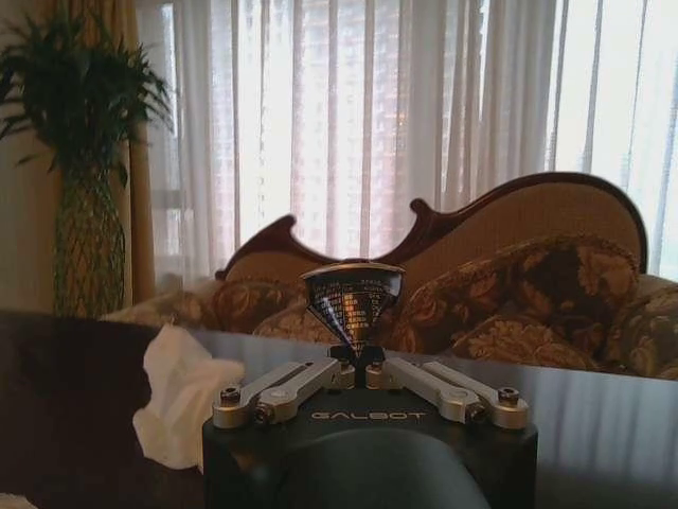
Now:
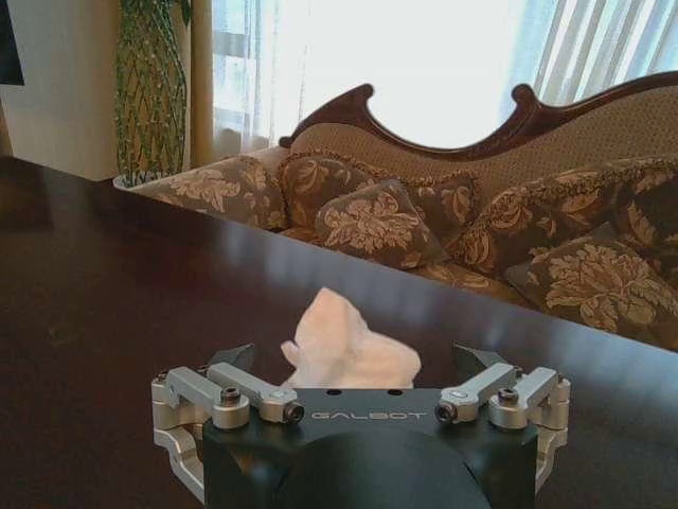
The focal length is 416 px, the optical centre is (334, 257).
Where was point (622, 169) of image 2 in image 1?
[509, 253]
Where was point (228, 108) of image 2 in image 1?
[169, 254]
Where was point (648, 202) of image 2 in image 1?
[537, 277]
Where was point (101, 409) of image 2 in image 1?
out of view
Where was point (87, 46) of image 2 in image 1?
[30, 215]
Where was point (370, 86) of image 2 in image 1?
[292, 217]
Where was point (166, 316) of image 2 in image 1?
[51, 388]
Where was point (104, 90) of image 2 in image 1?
[45, 252]
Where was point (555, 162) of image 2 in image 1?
[458, 258]
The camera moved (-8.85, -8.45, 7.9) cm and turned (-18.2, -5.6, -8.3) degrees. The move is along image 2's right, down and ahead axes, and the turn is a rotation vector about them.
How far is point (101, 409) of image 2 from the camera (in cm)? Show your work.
Match in image 1: out of view, so can't triangulate
Depth: about 22.8 cm
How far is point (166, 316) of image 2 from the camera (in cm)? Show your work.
Match in image 1: (51, 388)
Lens distortion: small
Corrected for the turn = (51, 388) rotated by (18.2, 5.6, 8.3) degrees = (109, 213)
Disparity in y = 213 - 316 = -103 px
Pixels from centre = 213 - 257 = -44 px
Depth = (focal length * move down - pixels from centre * move ahead) / disparity = (416 * (-8.45) - (-44) * 7.9) / (-103) = (-3515.2 - (-347.6)) / (-103) = -3167.6 / (-103) = 30.8 cm
